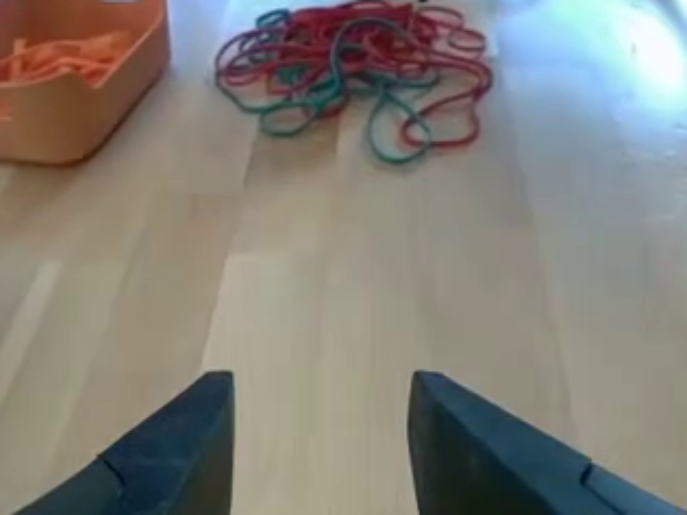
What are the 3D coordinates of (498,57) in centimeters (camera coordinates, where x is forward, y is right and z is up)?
(44.2, 9.2, 12.1)

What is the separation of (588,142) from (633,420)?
0.166m

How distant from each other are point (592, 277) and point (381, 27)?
0.229 meters

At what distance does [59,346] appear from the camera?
0.965 ft

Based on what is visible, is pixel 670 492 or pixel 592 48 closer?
pixel 670 492

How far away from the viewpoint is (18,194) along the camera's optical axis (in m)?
0.376

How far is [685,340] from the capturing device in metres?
0.280

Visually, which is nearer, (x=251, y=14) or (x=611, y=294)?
(x=611, y=294)

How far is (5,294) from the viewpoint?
0.319 m

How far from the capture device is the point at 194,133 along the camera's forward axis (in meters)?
0.406

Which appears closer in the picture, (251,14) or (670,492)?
(670,492)

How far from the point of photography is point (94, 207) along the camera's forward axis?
36.3cm

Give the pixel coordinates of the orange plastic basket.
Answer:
(51, 66)

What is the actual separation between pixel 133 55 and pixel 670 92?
0.982ft

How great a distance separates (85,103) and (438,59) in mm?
213

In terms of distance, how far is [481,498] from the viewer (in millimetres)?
79

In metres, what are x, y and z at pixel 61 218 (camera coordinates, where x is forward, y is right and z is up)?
(0.359, -0.149, 0.021)

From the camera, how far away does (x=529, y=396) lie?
0.869ft
